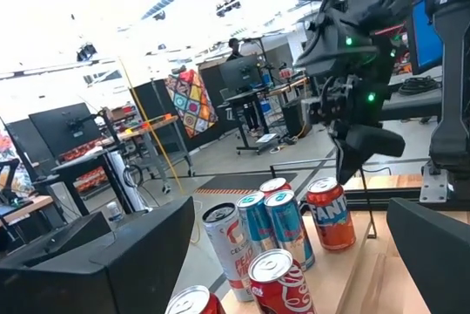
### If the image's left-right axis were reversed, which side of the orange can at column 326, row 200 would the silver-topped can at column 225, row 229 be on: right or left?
right

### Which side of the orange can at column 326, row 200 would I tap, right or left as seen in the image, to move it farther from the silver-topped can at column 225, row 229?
left

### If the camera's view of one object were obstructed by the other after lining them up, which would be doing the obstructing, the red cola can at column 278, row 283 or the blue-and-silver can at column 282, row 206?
the red cola can

